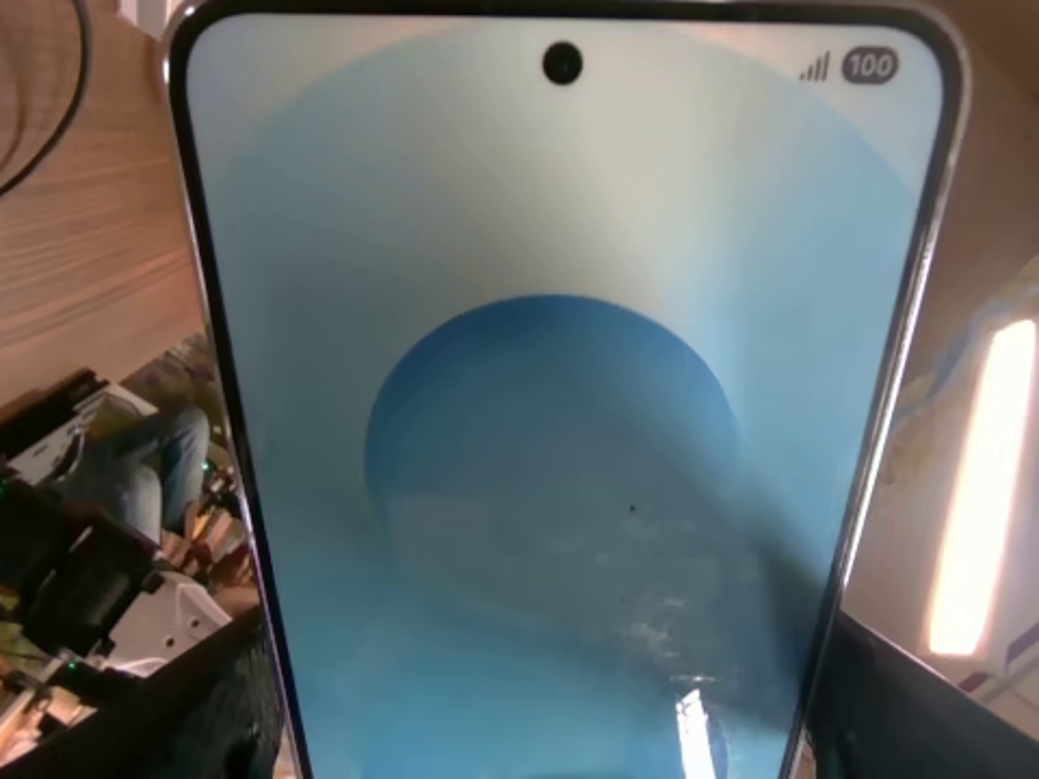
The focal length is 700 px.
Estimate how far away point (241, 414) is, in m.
0.08
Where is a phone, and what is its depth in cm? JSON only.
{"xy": [561, 213], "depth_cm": 6.6}
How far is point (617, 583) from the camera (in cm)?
8.4
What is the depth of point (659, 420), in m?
0.07
